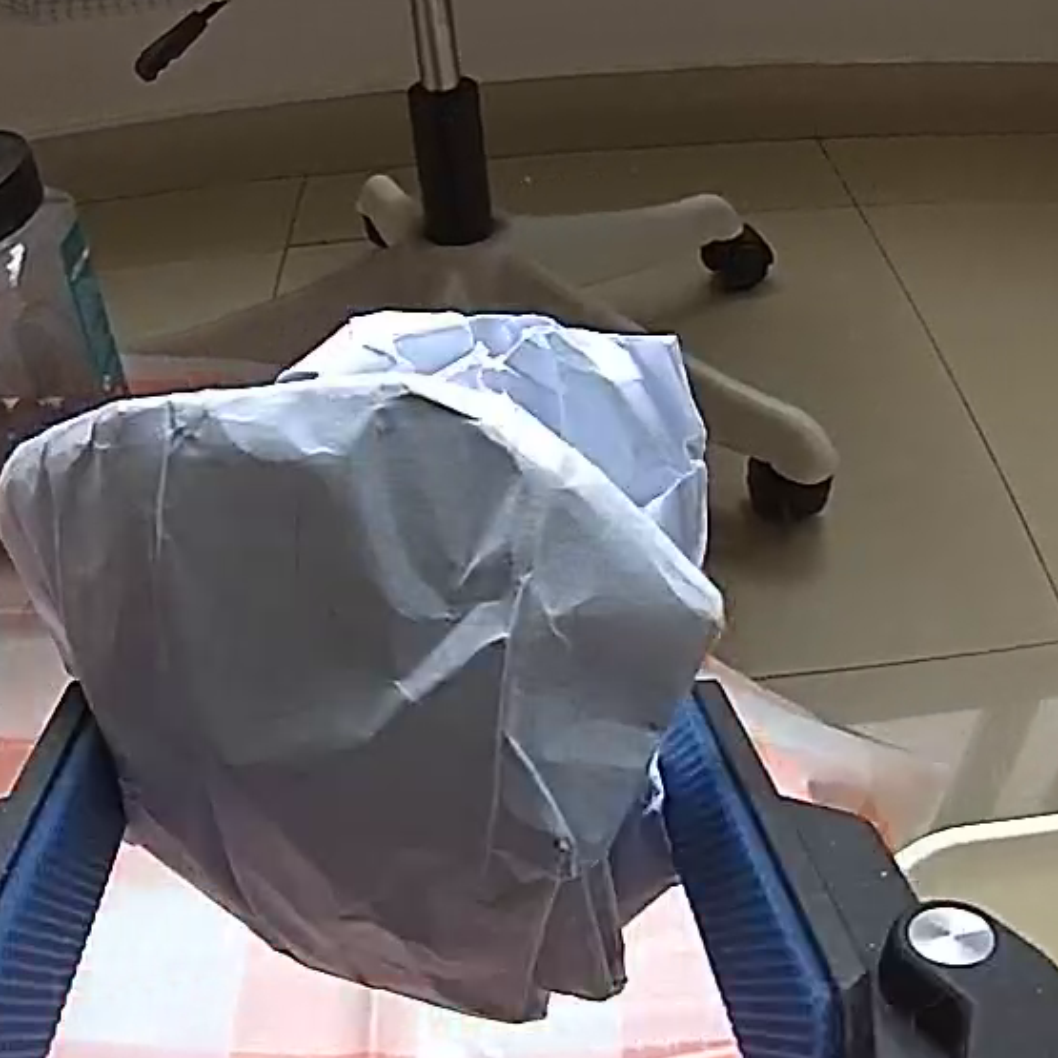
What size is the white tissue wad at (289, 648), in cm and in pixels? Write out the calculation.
Real size: about 6.0 cm
Opposite edges: (22, 577), (655, 747)
Size in the image = sqrt((655 - 22)^2 + (747 - 577)^2) = 655 px
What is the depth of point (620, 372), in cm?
11.9
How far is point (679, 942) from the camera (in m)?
0.31
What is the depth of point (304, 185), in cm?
132.9
